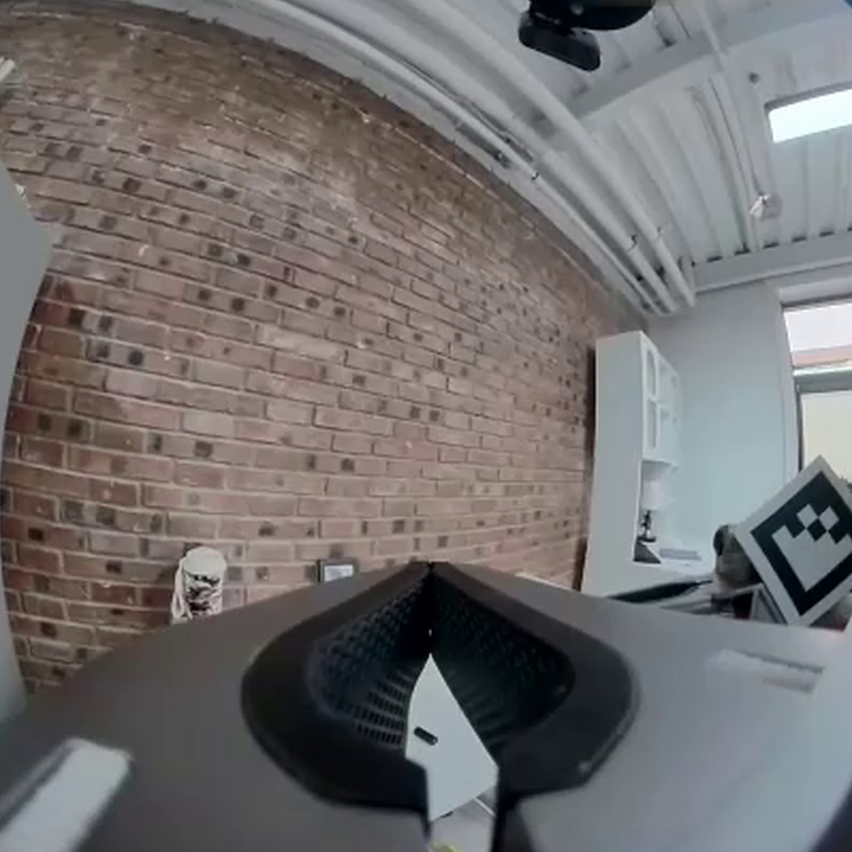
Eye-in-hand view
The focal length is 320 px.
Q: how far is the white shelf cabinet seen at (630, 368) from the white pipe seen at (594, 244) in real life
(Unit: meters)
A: 0.857 m.
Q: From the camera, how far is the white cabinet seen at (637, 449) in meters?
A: 1.341 m.
